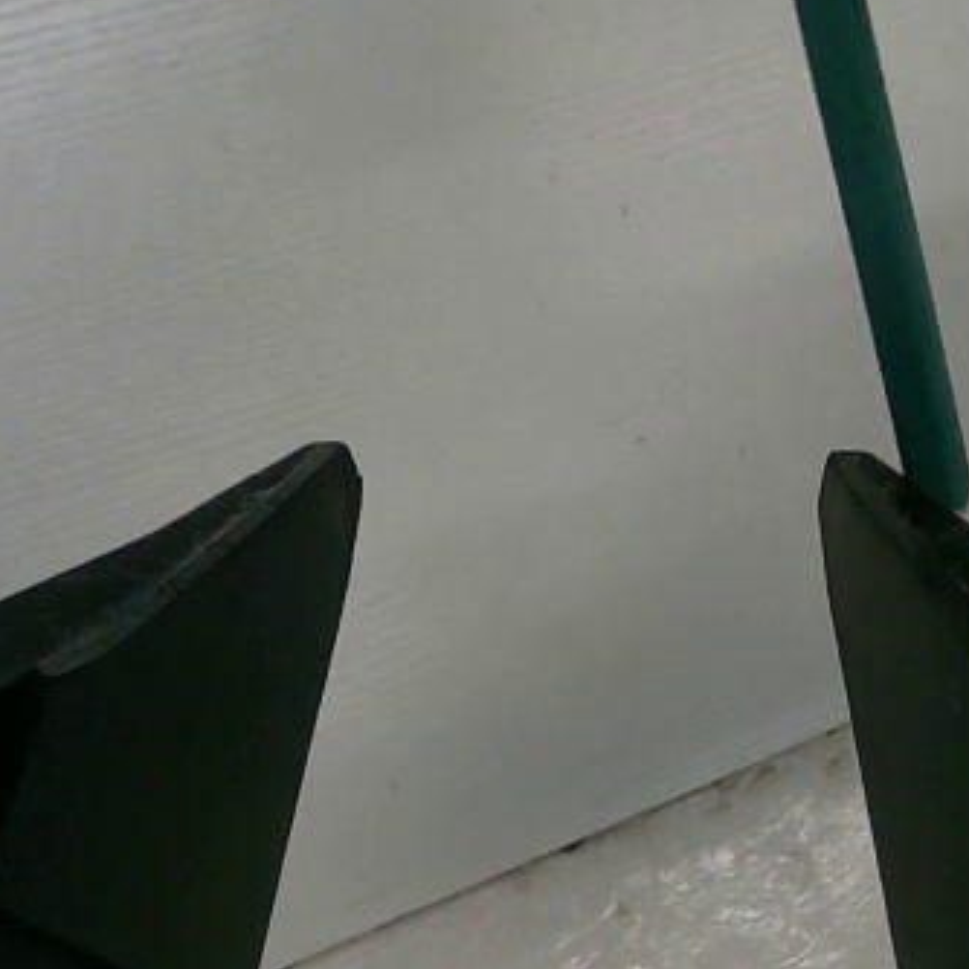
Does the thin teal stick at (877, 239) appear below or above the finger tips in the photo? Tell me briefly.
The thin teal stick at (877, 239) appears above the finger tips in the photo.

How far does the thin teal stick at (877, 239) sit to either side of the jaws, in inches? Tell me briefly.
1.2 in right, more or less.

